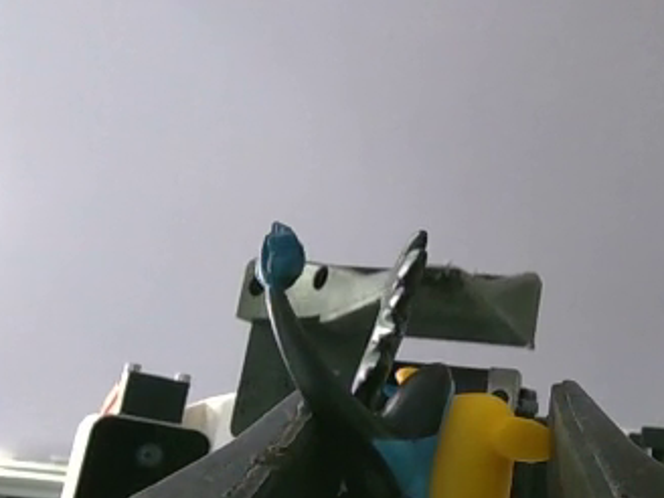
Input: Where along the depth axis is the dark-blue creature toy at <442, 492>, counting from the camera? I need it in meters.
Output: Depth: 0.129 m.
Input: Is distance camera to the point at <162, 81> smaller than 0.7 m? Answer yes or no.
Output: No
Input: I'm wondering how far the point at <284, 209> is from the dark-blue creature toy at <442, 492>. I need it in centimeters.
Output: Roughly 74.4 cm.
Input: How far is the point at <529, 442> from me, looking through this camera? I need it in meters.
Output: 0.131 m, roughly.
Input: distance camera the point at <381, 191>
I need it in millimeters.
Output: It's roughly 830 mm from the lens.
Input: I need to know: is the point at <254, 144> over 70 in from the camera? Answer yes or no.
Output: No
